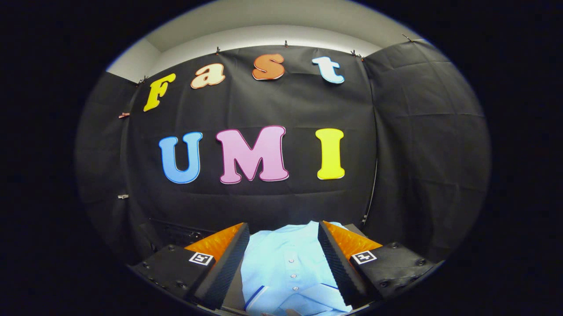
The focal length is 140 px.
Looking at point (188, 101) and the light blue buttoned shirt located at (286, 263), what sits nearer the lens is the light blue buttoned shirt located at (286, 263).
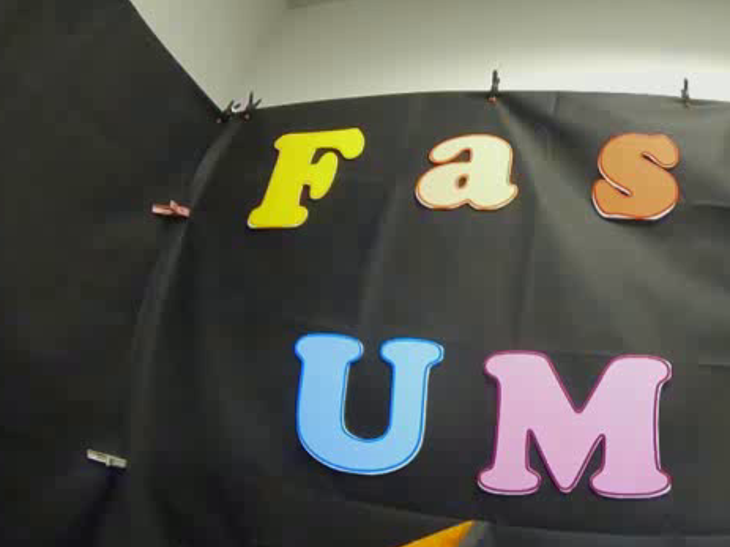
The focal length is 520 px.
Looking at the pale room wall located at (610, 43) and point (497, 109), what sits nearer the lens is point (497, 109).
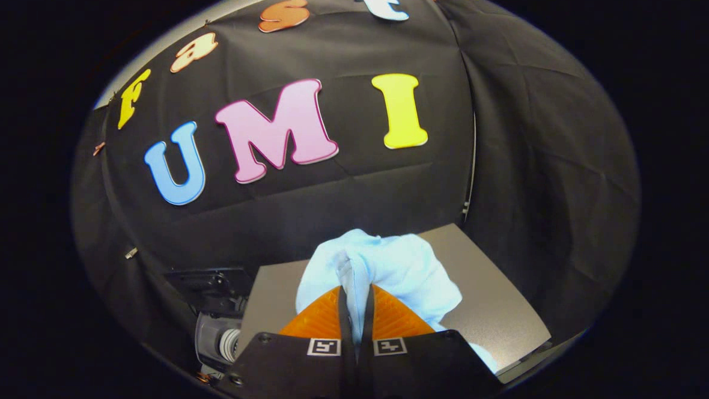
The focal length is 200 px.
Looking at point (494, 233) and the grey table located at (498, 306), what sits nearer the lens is the grey table located at (498, 306).
